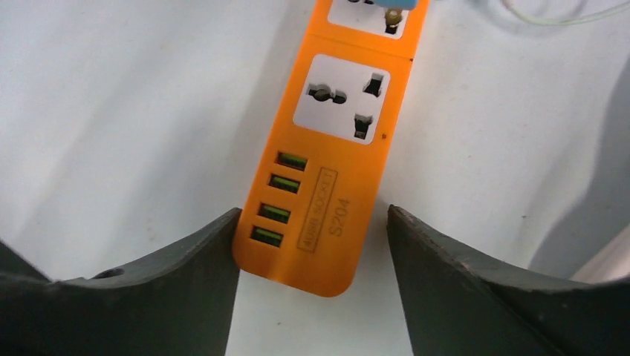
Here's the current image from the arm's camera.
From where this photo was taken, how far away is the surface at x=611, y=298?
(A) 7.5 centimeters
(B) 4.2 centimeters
B
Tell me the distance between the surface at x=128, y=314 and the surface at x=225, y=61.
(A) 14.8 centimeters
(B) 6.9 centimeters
A
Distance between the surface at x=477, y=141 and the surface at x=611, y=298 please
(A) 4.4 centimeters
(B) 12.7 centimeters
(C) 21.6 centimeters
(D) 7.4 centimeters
B
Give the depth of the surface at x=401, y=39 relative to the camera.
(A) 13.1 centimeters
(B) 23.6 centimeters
A
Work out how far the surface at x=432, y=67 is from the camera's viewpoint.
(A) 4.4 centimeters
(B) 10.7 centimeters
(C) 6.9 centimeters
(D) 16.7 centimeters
D
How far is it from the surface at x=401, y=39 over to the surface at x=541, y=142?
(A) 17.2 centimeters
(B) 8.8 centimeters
B
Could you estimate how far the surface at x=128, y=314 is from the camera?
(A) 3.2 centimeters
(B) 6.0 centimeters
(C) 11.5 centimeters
B
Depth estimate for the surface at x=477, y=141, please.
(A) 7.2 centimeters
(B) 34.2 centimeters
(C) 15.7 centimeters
C
